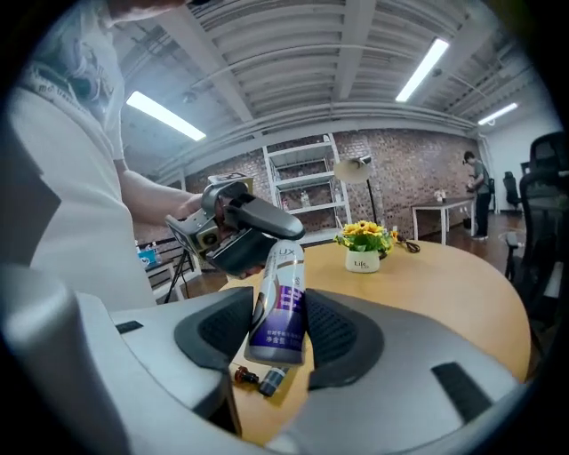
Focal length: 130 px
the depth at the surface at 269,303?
3.6 in
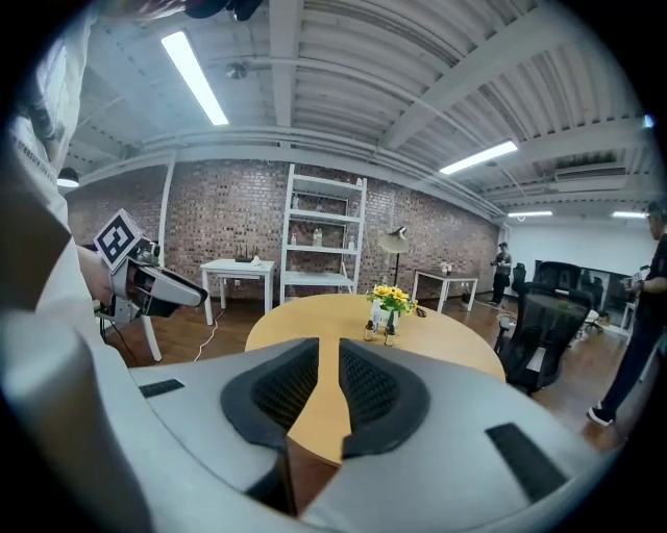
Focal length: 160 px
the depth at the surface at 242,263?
73.8 in
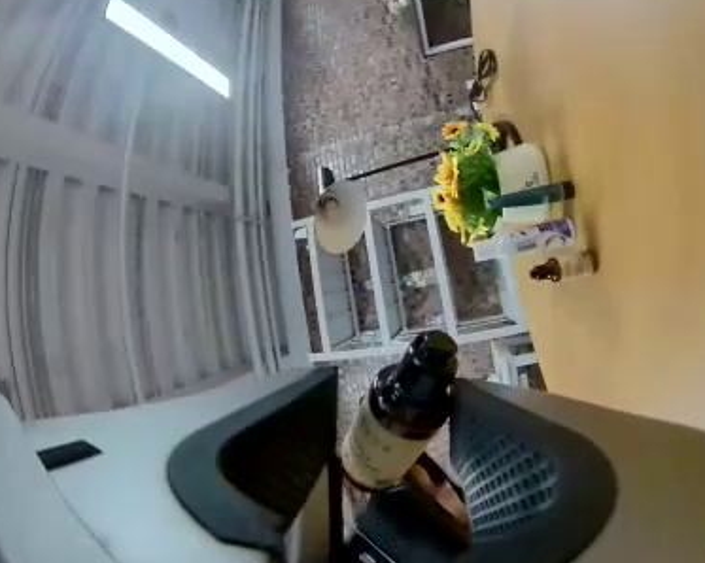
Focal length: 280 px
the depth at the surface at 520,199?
11.9 in
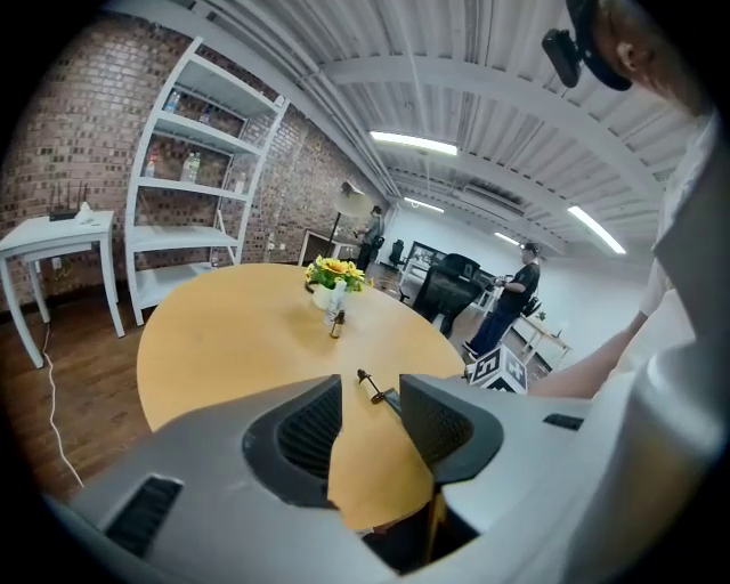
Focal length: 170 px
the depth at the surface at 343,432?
9.3 in
